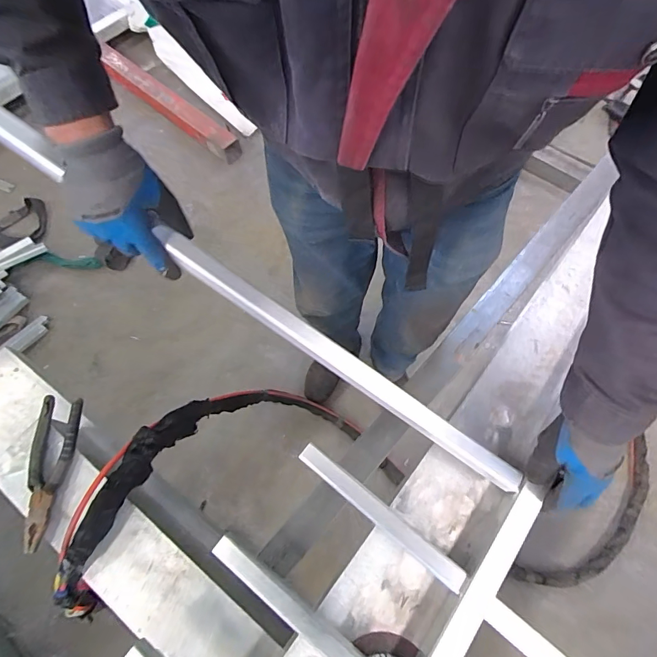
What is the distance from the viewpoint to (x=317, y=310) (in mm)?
862

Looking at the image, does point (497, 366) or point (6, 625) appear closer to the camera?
point (497, 366)

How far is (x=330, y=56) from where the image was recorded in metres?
0.215

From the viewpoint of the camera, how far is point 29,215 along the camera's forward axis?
165.9 centimetres

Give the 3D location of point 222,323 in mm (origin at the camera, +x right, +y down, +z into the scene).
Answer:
(-341, -15, 1328)

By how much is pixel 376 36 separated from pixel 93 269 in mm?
1559

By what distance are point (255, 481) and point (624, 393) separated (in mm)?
1033

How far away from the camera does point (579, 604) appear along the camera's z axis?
110.9 cm

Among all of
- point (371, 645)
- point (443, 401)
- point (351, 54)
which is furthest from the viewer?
point (443, 401)

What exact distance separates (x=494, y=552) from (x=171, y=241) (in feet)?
1.678

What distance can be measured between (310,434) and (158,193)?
3.039ft

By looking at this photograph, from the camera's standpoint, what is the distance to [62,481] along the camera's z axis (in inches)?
22.89

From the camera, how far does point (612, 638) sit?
1056mm

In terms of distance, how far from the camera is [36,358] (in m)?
1.410

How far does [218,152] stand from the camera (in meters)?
1.639

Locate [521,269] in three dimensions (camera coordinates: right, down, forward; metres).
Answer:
(0.413, -0.125, 0.881)

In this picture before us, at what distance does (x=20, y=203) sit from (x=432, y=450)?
75.35 inches

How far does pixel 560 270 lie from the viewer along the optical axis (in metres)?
0.650

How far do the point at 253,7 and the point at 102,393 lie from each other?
1351 mm

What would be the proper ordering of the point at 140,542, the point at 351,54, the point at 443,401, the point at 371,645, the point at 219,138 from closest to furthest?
the point at 351,54
the point at 371,645
the point at 140,542
the point at 443,401
the point at 219,138

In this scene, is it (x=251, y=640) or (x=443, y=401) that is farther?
(x=443, y=401)

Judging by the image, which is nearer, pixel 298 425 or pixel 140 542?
pixel 140 542

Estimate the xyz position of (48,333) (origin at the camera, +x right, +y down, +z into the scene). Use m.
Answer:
(-0.991, 0.019, 1.462)
